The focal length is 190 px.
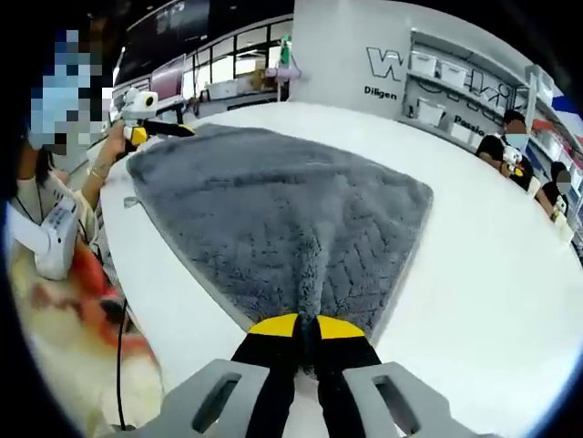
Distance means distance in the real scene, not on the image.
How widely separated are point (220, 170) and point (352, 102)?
274.5 centimetres

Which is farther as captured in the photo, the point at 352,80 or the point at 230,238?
the point at 352,80

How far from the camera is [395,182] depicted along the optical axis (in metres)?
0.252

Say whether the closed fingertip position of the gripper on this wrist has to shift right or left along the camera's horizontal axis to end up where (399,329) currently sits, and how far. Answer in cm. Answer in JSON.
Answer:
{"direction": "right", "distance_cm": 5.8}

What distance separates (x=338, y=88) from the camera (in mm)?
2192

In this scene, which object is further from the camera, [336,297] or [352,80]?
[352,80]

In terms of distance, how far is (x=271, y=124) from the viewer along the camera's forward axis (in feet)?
1.709

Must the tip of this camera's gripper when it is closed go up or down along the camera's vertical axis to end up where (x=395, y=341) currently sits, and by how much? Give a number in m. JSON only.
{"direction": "down", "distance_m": 0.023}

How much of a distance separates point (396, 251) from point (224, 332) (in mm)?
153

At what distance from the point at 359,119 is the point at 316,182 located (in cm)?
66.6

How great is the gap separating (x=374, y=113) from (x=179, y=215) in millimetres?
2805

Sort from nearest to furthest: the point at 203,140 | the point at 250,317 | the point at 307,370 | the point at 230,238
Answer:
the point at 307,370 → the point at 250,317 → the point at 230,238 → the point at 203,140

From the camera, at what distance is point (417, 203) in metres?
0.220

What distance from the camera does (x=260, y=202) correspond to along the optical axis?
20.3 centimetres

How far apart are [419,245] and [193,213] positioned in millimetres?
246

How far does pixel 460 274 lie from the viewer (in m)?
0.143

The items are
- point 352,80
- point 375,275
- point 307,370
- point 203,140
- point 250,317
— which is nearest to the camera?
point 307,370

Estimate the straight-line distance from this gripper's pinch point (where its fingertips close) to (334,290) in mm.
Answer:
16

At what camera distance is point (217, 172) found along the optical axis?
0.260 metres

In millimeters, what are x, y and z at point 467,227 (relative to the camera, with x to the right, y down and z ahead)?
(236, 1, 199)

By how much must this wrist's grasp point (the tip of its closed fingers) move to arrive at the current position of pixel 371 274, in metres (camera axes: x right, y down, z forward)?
(0.041, -0.020, 0.010)

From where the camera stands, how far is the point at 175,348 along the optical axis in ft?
0.298

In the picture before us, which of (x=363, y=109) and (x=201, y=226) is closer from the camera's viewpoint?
(x=201, y=226)

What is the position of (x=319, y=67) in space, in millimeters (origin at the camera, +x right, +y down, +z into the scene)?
(247, -2302, 2057)

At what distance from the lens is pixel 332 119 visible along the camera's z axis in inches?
25.12

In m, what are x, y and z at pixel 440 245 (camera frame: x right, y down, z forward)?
(0.153, 0.021, 0.173)

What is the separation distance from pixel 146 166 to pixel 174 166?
108mm
